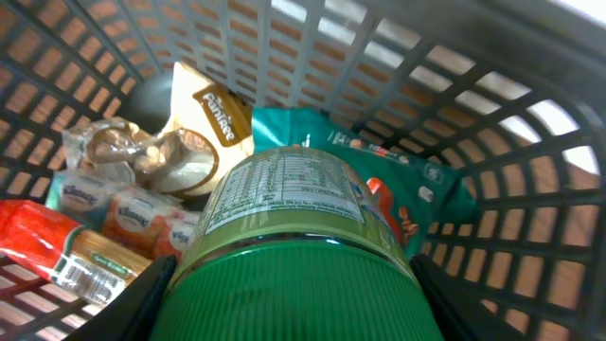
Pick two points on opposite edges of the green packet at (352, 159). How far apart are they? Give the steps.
Physical size ~ 19.5 cm
Opposite edges: (280, 109), (444, 222)
Size in the image = sqrt((444 - 280)**2 + (222 - 109)**2) = 199 px
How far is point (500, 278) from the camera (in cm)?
21.2
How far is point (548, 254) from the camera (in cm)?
18.6
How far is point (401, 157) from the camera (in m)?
0.26
